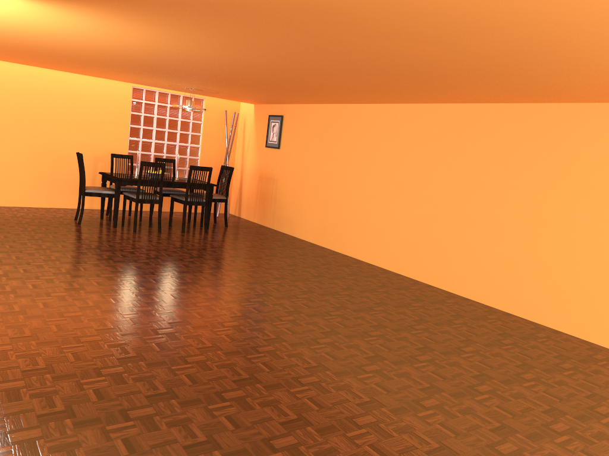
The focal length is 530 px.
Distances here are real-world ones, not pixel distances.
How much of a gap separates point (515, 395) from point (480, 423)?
0.47 metres

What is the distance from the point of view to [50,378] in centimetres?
233

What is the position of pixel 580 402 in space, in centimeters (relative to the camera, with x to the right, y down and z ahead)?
(144, 91, 275)

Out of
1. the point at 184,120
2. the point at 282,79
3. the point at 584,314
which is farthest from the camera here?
the point at 184,120

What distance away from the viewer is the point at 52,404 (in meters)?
2.12

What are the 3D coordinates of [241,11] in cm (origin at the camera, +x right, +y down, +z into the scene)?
(-29, -99, 241)

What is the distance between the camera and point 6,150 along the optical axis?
6.47m

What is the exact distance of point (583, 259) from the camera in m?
3.88

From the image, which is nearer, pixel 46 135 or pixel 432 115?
pixel 432 115

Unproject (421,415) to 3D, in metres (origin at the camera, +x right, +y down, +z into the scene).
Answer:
(0.53, 0.85, 2.40)

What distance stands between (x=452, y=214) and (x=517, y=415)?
8.46ft

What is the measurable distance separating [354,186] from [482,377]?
131 inches

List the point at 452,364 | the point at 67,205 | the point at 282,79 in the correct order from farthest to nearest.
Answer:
1. the point at 67,205
2. the point at 282,79
3. the point at 452,364

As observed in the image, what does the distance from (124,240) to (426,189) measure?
3.08 meters

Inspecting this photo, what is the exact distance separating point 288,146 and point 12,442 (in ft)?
18.4

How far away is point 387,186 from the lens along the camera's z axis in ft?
18.2

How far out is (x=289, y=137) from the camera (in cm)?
704

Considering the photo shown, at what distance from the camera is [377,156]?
223 inches

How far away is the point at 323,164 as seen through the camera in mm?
6429

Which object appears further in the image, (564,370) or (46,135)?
(46,135)

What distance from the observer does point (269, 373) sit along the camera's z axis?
264 cm

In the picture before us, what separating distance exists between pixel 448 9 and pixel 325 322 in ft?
7.12

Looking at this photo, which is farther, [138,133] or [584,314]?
[138,133]
